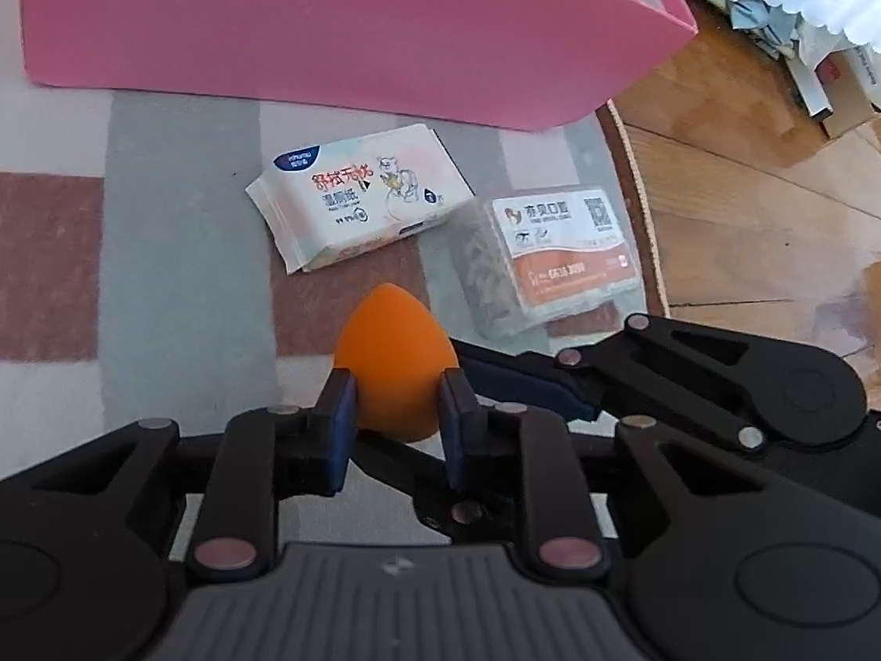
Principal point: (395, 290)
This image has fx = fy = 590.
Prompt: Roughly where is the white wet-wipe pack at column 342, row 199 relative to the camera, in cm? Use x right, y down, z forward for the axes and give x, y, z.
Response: [-1.9, -1.7, 22.0]

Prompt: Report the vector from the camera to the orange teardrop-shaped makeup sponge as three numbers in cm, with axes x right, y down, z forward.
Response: [0.0, 2.8, 15.8]

